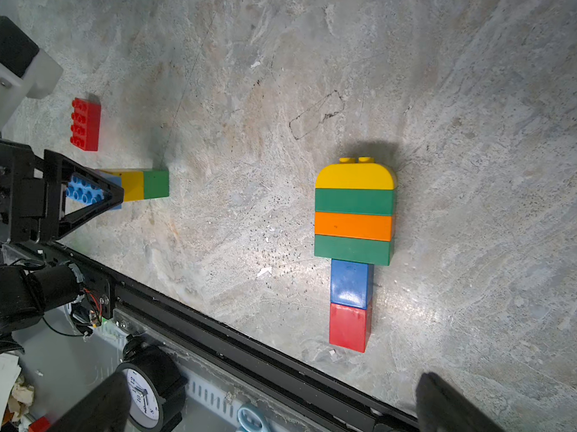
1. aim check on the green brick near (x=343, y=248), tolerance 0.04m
no
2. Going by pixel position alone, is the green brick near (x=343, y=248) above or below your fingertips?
above
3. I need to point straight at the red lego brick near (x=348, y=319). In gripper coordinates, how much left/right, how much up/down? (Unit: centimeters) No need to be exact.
right: 7, down: 10
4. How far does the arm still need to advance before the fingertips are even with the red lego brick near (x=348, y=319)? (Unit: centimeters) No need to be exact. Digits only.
13
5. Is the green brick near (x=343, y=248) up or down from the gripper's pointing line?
down
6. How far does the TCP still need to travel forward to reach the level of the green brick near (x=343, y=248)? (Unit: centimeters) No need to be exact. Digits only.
15
